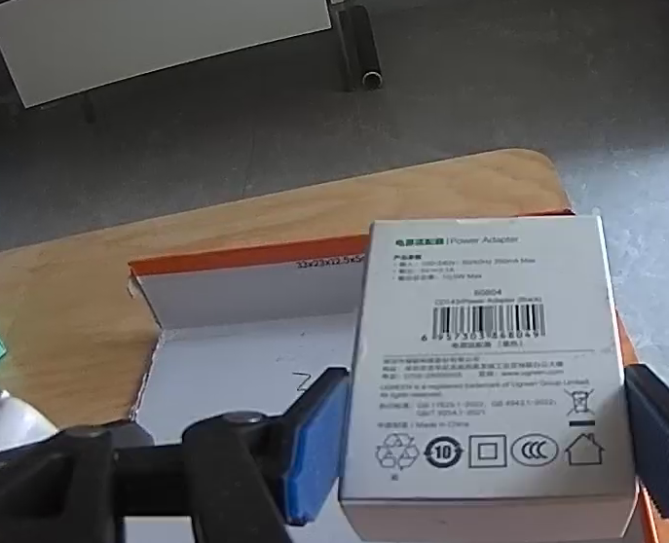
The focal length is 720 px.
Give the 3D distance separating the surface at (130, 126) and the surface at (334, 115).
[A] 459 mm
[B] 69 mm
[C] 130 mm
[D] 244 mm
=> [A]
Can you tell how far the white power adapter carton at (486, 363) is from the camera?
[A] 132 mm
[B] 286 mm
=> [A]
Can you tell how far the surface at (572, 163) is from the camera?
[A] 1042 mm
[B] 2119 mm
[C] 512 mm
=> [A]
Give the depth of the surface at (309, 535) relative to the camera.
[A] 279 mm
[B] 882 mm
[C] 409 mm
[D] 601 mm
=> [A]
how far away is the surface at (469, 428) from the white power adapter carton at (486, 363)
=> 14 mm.
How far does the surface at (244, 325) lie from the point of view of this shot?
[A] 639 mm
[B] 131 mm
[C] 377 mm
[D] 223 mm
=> [C]
